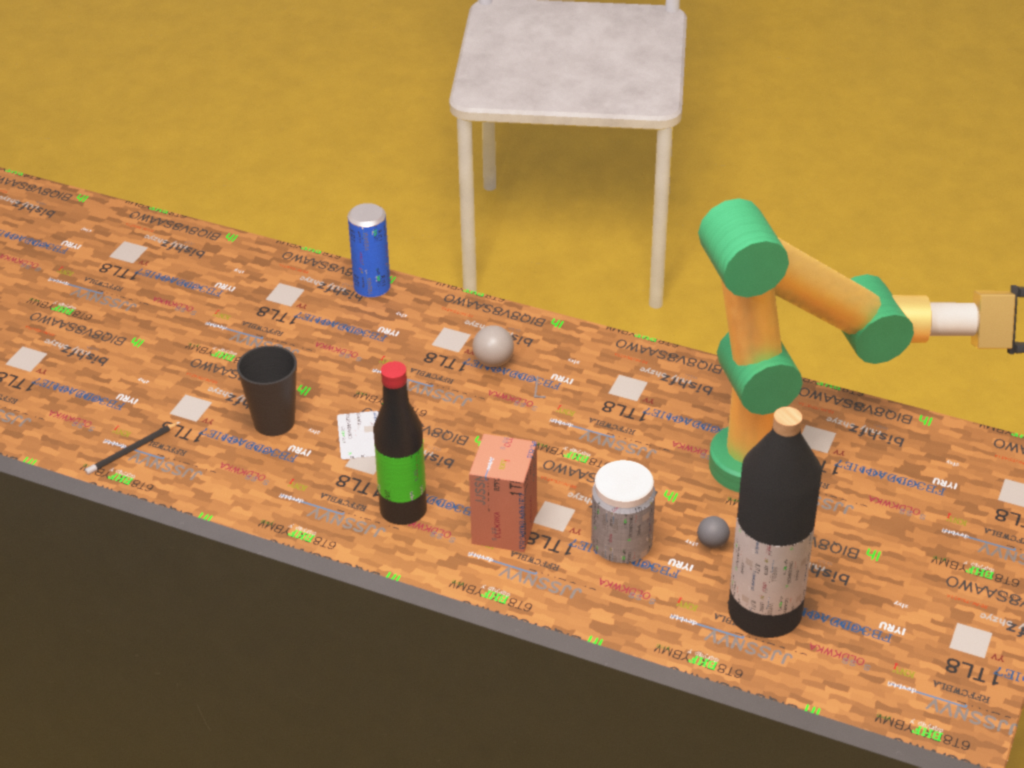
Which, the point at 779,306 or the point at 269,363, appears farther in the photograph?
the point at 779,306

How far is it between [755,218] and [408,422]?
1.561ft

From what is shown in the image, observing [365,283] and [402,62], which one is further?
[402,62]

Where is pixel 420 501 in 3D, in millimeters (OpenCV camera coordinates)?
(-114, 146, 2298)

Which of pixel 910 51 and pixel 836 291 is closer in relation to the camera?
pixel 836 291

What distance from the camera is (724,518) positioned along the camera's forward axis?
7.585 feet

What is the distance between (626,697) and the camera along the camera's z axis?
5.360 feet

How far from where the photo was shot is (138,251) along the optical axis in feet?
8.98

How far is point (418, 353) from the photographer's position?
2.56 m

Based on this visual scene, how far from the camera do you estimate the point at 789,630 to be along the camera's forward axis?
216.7 centimetres

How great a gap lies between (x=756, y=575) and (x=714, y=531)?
0.502 feet

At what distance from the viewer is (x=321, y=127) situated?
4262 mm

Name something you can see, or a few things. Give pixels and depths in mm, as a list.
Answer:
- jar [623,512]: 2193 mm
- card [356,434]: 2434 mm

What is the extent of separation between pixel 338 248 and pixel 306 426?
1511mm

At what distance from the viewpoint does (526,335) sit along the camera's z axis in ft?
8.47

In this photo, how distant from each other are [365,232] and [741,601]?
78.2 cm

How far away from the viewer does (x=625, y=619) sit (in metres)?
2.19

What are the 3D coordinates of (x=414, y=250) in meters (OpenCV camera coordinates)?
(-0.206, -0.282, 3.908)
